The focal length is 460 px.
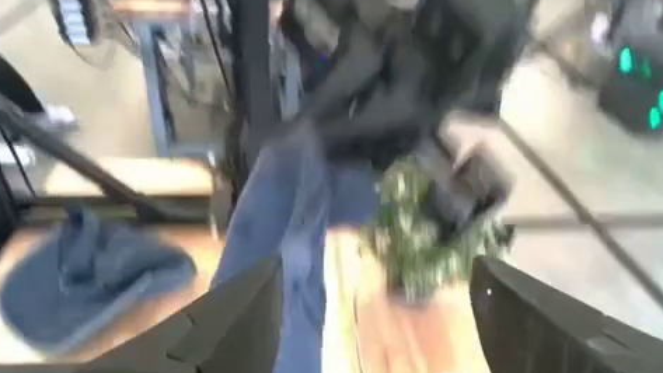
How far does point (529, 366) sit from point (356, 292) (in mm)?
556

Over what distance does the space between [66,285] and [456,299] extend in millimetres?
515

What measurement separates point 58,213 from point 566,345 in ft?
2.573

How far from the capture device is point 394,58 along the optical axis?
25.1 cm

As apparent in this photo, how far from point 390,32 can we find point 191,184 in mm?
605

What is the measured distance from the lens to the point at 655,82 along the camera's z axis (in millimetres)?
2983

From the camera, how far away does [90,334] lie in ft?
1.756

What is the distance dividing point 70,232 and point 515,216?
209.1cm

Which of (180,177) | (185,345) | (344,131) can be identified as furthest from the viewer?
(180,177)

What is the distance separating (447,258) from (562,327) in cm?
44.1

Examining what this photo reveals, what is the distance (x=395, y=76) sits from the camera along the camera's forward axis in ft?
0.815

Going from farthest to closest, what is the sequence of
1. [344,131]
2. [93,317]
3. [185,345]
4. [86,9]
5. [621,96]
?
[621,96] > [86,9] > [93,317] > [344,131] > [185,345]

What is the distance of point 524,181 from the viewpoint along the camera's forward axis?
8.220 feet

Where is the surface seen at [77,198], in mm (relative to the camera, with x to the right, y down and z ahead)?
(-406, 20, 723)

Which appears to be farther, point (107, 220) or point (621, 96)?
point (621, 96)

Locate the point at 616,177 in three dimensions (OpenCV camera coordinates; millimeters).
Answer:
(1631, -51, 2556)

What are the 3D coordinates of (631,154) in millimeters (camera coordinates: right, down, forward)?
(1859, -194, 2765)

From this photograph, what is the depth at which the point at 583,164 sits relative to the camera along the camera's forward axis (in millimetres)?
2639

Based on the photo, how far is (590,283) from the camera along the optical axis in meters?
1.901

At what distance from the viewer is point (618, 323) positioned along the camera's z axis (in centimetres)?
6.9

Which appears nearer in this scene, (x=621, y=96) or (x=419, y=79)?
(x=419, y=79)

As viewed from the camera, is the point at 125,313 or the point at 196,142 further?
the point at 196,142

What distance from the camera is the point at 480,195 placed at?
10.14 inches
